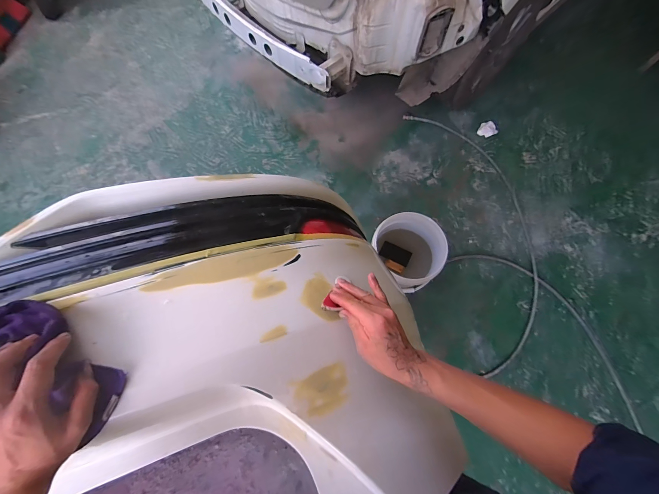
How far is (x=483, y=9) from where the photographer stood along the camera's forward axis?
1.030 metres

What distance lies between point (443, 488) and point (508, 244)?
50.12 inches

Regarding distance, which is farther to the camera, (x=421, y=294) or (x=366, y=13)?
(x=421, y=294)

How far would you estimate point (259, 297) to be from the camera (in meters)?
0.412

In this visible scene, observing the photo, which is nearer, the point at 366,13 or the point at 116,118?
the point at 366,13

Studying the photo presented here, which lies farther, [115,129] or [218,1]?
[115,129]

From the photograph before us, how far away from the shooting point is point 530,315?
1323mm

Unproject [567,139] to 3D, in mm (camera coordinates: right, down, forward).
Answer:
(1303, -588, 1559)

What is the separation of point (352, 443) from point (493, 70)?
6.199 feet

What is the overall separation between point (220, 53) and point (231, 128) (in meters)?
0.618

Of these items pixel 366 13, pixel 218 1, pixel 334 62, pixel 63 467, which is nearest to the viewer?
pixel 63 467

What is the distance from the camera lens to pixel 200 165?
5.337 ft

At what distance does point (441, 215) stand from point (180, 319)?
1.417m

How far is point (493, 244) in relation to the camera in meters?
1.438

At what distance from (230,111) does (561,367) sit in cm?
216.8

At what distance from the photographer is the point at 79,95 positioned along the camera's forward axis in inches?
71.09

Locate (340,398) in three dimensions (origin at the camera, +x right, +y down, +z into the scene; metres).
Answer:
(0.017, 0.231, 0.434)

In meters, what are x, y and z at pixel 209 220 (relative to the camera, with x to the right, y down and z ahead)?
(-0.191, -0.042, 0.450)

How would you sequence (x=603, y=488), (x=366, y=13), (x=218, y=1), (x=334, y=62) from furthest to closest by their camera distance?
(x=218, y=1), (x=334, y=62), (x=366, y=13), (x=603, y=488)

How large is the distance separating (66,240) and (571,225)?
1.927 m

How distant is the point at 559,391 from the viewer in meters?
1.225

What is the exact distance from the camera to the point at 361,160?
163.3 cm

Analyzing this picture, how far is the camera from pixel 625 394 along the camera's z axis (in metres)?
1.203
